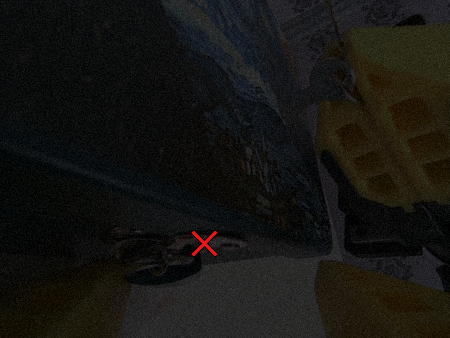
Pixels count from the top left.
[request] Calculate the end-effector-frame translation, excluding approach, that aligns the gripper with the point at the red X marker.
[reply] Left by 4 mm and up by 28 mm
